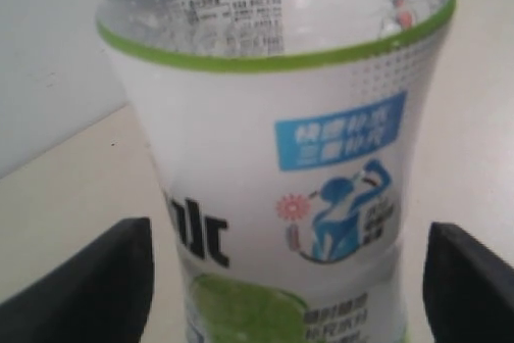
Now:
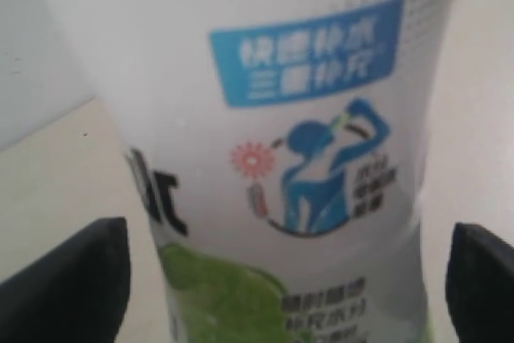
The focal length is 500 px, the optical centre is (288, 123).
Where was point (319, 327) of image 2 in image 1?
[332, 334]
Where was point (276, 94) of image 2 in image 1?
[317, 160]
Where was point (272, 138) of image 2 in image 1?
[310, 191]
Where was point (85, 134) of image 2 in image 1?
[93, 152]
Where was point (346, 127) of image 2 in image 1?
[363, 179]
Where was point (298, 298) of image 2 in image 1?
[317, 312]
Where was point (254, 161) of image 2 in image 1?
[294, 208]
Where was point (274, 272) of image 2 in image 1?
[300, 290]
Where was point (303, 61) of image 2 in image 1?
[338, 137]
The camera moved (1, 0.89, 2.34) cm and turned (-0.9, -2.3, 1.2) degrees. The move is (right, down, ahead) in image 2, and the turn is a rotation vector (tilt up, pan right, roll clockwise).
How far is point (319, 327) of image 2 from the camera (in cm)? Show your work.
Same point in image 1: (332, 334)
Lens distortion: small
Without the rotation = (332, 334) rotated by (0.9, 2.3, -1.2) degrees = (356, 325)
Disparity in x = 356 - 319 = 37 px
Pixels from centre = 356 - 288 = 68 px
Depth = (focal length × move right - pixels from centre × move ahead) / disparity = (500 × 1 - 68 × 2.34) / 37 = (500 - 159.12) / 37 = 340.88 / 37 = 9.2 cm
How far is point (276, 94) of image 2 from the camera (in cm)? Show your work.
Same point in image 1: (317, 160)
Lens distortion: small
Without the rotation = (317, 160) rotated by (0.9, 2.3, -1.2) degrees = (338, 151)
Disparity in x = 338 - 276 = 62 px
Pixels from centre = 338 - 288 = 50 px
Depth = (focal length × move right - pixels from centre × move ahead) / disparity = (500 × 1 - 50 × 2.34) / 62 = (500 - 117) / 62 = 383 / 62 = 6.2 cm
